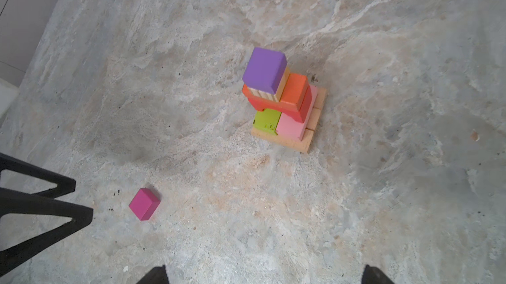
Query: After swapping the positions of the tower located at 283,108 and the magenta cube located at 145,203 in an editor, which side of the magenta cube located at 145,203 is the tower located at 283,108 on, left or right?
Result: Left
Query: Rotate this image 180 degrees: would the purple cube located at 264,70 then appear higher than the magenta cube located at 145,203?
Result: No
Query: If this photo were flipped vertically, which side of the tower located at 283,108 would the magenta cube located at 145,203 appear on, right or left?
Result: Left
Query: A robot reported the purple cube located at 264,70 as the more distant object compared with the magenta cube located at 145,203. Was that report accurate?
Result: No
